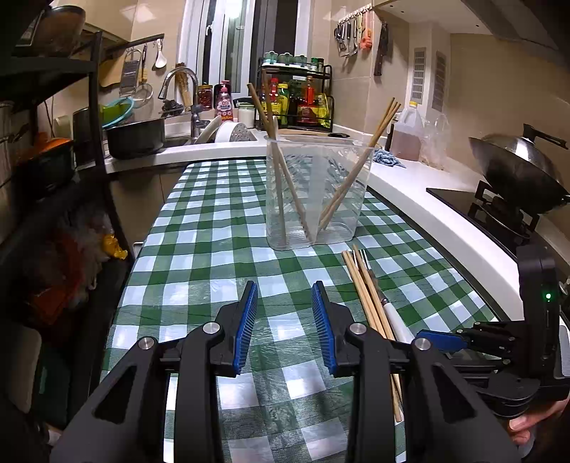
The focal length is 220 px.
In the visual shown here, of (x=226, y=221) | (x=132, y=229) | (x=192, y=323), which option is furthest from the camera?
(x=132, y=229)

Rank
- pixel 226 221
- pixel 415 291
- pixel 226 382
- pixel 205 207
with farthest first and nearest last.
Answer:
pixel 205 207 → pixel 226 221 → pixel 415 291 → pixel 226 382

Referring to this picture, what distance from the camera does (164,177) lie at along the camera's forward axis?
2.148 feet

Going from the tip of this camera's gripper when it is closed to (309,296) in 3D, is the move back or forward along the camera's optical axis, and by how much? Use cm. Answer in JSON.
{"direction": "forward", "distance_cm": 11.0}

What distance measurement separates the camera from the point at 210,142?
83.6 centimetres

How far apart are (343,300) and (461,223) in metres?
0.289

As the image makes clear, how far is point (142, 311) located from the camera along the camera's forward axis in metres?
0.196

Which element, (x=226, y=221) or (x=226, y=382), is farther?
(x=226, y=221)

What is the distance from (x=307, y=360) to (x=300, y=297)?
77 mm

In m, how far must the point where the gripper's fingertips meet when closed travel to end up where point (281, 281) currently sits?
0.132

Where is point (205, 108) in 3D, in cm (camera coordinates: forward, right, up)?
(102.8, -44.9, 68.6)

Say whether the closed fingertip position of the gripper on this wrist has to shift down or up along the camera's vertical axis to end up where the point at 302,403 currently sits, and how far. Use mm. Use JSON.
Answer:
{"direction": "down", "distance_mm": 106}

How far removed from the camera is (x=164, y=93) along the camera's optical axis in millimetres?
700

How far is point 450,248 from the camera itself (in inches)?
11.61

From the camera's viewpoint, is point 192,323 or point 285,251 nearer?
point 192,323

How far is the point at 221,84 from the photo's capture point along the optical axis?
96.9 cm

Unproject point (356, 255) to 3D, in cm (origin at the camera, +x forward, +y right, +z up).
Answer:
(30.6, 10.3, -3.5)

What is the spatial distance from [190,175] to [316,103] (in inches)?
32.40

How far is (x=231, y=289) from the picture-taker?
0.243 meters

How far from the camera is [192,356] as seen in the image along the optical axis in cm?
6.1

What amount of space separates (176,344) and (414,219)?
43.4cm

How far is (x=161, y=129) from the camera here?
57.9cm

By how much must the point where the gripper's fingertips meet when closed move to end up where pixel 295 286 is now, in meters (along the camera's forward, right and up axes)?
(0.124, 0.012, -0.030)

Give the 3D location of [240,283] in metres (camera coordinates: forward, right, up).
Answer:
(0.251, -0.053, -0.062)

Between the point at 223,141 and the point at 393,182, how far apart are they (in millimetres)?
617

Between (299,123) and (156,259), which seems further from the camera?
(299,123)

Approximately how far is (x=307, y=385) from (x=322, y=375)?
0.054 ft
